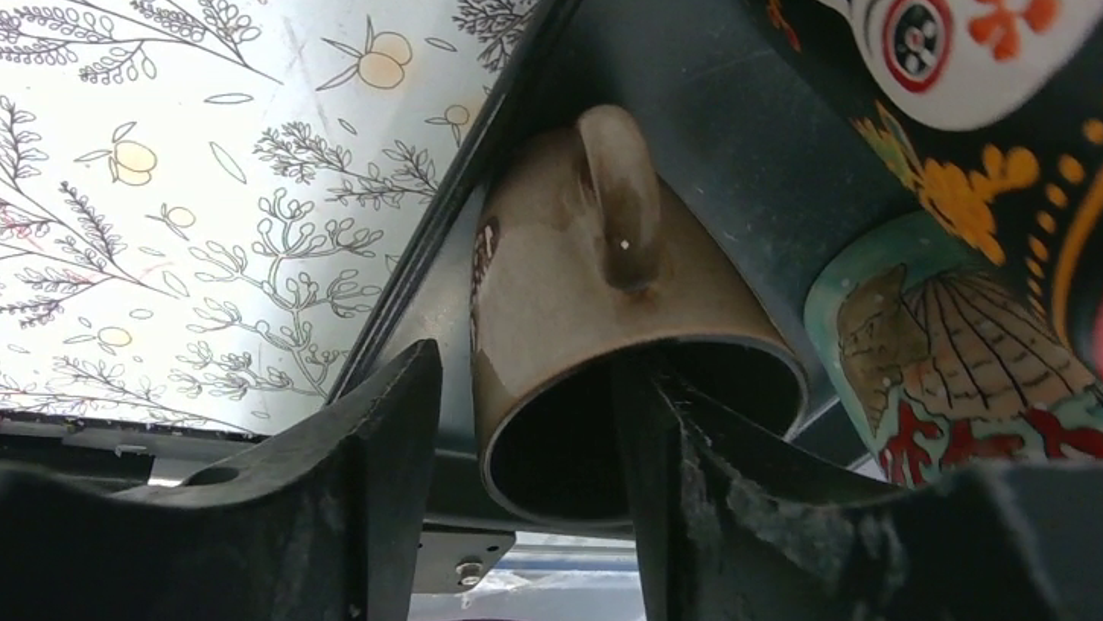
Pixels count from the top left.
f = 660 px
Distance of the handle at pixel [619, 163] from the lens? Report lengths in centimeters.
Answer: Approximately 10.5 centimetres
Find the true width of the handle at pixel [619, 163]. Report lengths in centimeters.
Answer: Approximately 1.0 centimetres
Length of the handle at pixel [619, 163]? Report lengths in centimeters.
Answer: Approximately 3.2 centimetres
